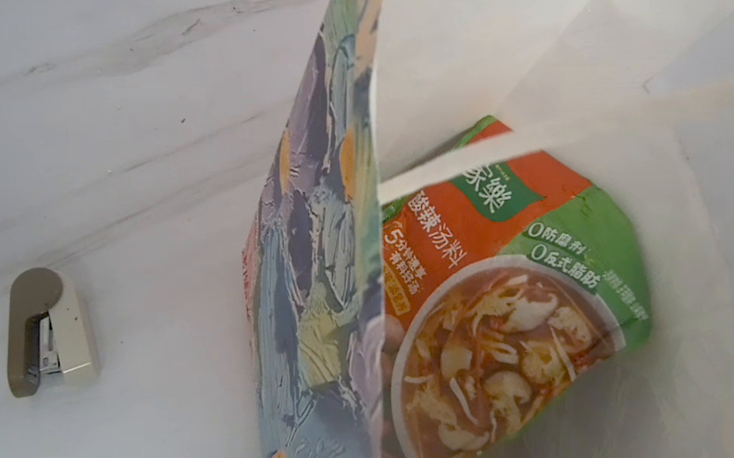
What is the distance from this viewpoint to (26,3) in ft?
1.35

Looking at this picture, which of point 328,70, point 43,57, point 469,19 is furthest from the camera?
point 43,57

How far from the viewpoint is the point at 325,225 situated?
4.61 inches

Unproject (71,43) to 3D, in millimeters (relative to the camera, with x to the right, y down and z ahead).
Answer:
(-222, -131, 406)

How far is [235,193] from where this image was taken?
381 millimetres

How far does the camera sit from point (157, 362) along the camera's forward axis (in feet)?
1.07

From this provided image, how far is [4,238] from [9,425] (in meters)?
0.11

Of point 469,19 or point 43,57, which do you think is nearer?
point 469,19

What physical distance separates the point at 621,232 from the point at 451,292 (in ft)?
0.25

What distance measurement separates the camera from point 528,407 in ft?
0.70

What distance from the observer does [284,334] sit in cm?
16.6

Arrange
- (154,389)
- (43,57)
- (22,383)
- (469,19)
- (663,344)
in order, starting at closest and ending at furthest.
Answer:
(469,19) < (663,344) < (22,383) < (154,389) < (43,57)

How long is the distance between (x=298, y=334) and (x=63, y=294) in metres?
0.23

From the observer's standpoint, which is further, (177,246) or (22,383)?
(177,246)

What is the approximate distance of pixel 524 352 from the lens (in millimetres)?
219

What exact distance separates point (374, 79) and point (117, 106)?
0.35m

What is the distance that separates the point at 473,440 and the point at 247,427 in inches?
6.27

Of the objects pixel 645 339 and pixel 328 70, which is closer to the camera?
pixel 328 70

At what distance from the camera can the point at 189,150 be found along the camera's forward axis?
15.28 inches

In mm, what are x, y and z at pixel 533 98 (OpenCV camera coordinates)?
(73, -53, 227)

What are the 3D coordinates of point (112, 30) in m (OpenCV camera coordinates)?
(-0.197, -0.144, 0.418)

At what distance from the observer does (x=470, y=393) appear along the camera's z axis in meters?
0.22

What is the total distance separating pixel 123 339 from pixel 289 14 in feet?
0.93
